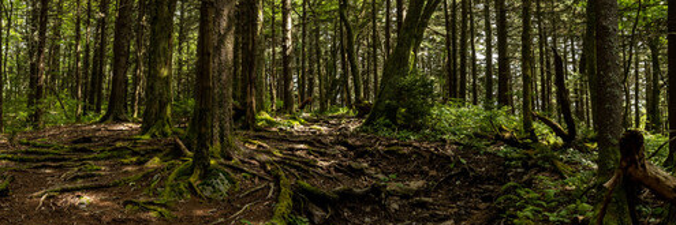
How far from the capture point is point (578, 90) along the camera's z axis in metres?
19.5

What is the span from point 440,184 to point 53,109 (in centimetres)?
1836

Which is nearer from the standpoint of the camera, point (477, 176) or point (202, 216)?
point (202, 216)

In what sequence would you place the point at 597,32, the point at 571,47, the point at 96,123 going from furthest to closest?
the point at 571,47
the point at 96,123
the point at 597,32

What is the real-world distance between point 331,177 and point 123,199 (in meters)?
3.66

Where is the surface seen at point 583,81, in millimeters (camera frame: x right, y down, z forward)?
(8792, -1117, 14474)

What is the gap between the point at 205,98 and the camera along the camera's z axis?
296 inches

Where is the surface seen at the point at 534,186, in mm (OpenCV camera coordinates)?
(3527, 1321, 7392)

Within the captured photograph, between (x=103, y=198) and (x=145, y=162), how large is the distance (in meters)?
1.99

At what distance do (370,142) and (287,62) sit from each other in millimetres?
7145

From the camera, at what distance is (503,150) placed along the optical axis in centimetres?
988

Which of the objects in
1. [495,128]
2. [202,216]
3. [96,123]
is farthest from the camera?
[96,123]

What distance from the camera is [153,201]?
21.5ft

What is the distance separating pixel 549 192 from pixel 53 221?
22.5ft

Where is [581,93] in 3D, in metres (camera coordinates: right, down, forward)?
(12.71, -0.99, 21.19)

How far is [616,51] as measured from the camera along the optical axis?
5207 mm

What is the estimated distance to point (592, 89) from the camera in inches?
352

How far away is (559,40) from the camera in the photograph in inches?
1221

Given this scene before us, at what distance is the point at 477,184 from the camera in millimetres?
8639

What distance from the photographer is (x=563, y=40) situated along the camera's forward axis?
99.4ft

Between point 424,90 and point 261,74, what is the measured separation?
322 inches

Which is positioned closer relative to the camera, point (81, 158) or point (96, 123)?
point (81, 158)

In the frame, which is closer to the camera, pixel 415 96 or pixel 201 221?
pixel 201 221
